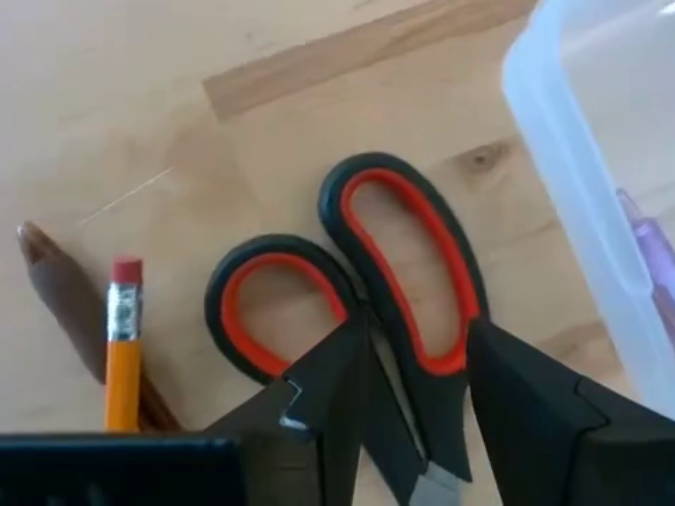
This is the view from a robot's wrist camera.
* **the red-handled scissors at (x=394, y=304) lateral offset from jaws:** left: 5 millimetres
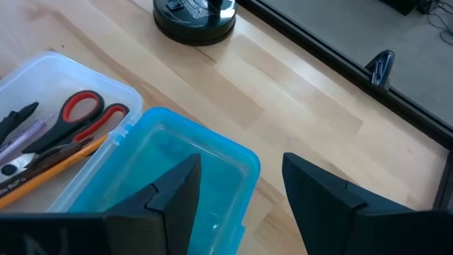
* **the orange pencil at (x=51, y=170) lateral offset from jaws:** left: 169 millimetres
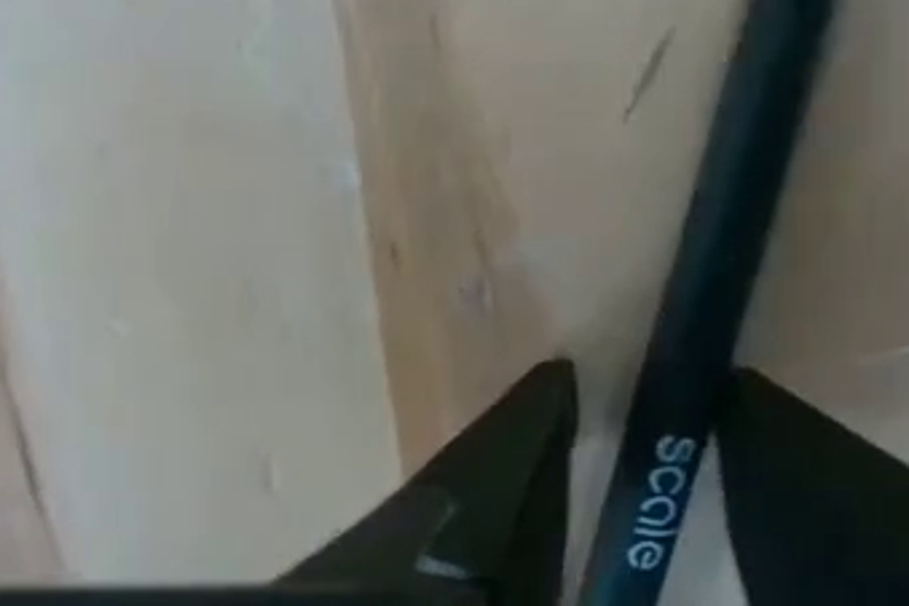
* **the black pen at (x=714, y=301) lateral offset from jaws:** right: 7 millimetres
